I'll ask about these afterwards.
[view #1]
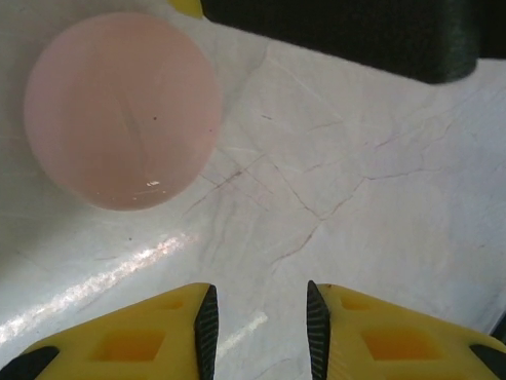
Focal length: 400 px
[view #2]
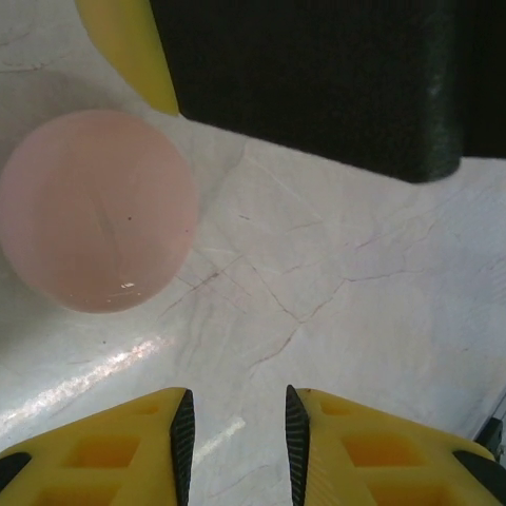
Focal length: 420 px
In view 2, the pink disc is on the left.
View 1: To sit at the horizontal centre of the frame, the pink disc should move right.
